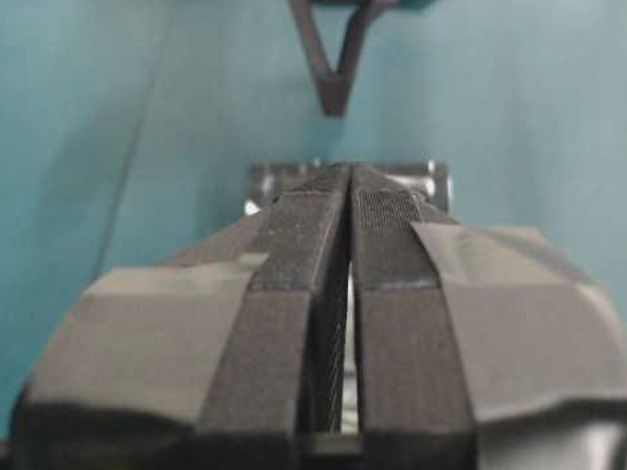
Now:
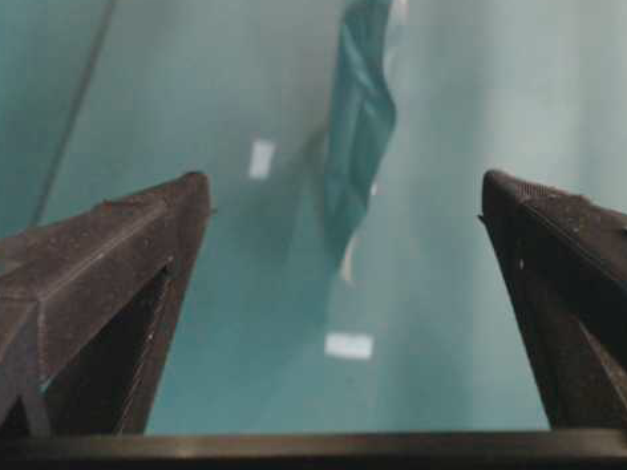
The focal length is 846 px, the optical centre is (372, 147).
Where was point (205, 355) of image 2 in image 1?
out of view
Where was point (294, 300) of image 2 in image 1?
out of view
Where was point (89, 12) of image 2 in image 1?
[63, 306]
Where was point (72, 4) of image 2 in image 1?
[47, 301]
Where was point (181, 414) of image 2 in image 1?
out of view
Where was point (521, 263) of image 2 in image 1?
on the gripper
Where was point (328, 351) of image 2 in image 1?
out of view
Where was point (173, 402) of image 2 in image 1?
out of view
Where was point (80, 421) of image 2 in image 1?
on the gripper
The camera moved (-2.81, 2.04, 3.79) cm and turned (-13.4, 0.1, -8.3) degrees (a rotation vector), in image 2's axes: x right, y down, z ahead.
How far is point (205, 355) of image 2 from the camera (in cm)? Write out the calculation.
Match in image 1: out of view, so can't triangulate
Depth by eye: about 32.3 cm
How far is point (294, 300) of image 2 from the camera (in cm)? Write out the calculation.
Match in image 1: out of view, so can't triangulate
Depth by eye: about 33.8 cm
